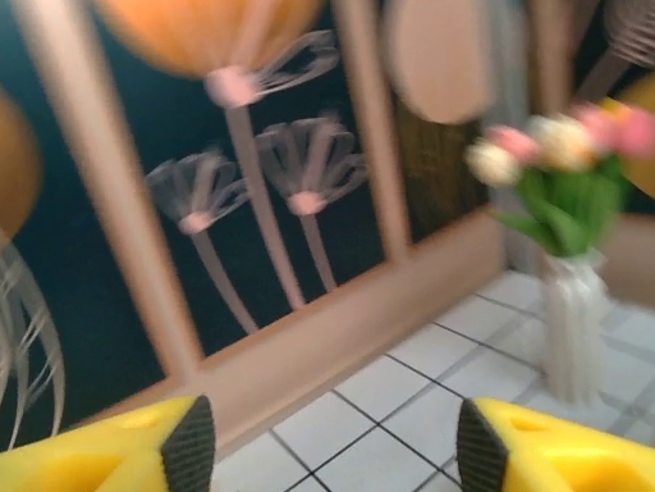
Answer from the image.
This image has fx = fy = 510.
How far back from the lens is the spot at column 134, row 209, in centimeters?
Estimated at 54cm.

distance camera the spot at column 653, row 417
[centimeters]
About 54cm.

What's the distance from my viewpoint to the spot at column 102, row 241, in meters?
Roughly 0.53m.

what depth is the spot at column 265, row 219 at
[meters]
0.63m.

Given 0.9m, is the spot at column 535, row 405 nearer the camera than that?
Yes.

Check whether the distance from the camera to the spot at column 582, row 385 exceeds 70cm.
No.

